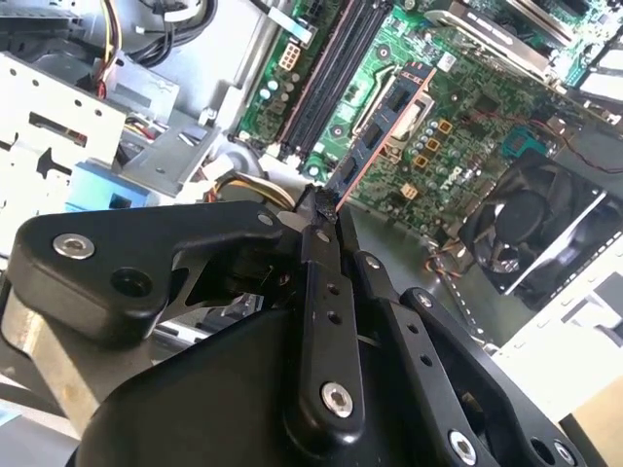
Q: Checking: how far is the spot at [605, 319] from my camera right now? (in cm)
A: approximately 48.1 centimetres
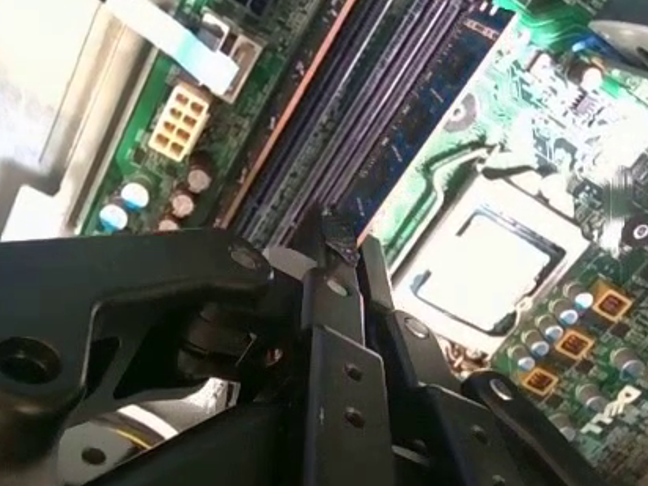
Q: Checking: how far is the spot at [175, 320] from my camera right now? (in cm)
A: approximately 10.1 centimetres
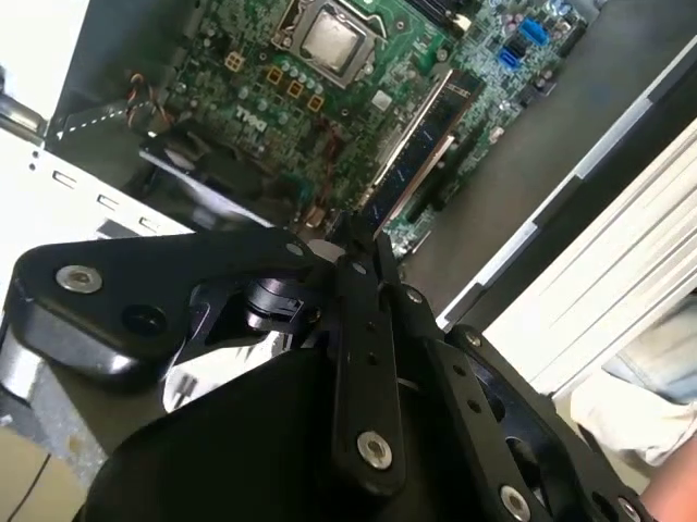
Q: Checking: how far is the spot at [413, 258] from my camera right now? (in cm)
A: approximately 40.1 centimetres
